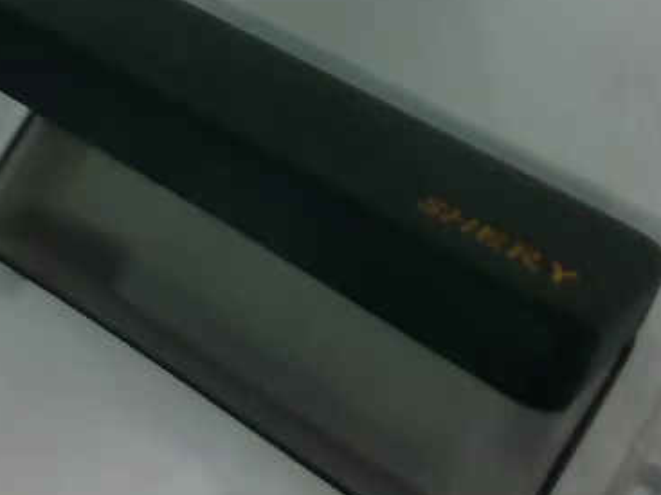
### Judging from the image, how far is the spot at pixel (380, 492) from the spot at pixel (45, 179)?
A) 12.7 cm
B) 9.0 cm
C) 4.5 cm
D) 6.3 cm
A

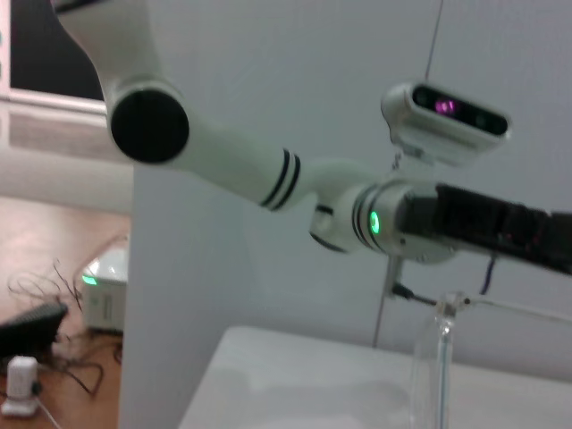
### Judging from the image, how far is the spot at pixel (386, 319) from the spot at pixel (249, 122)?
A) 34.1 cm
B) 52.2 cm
A

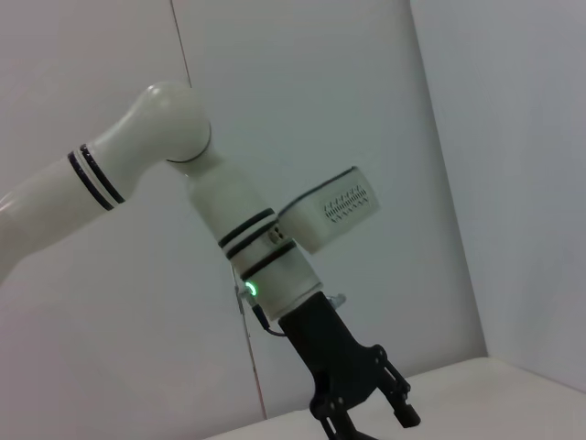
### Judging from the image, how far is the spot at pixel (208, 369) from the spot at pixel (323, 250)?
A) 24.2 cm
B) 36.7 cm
A

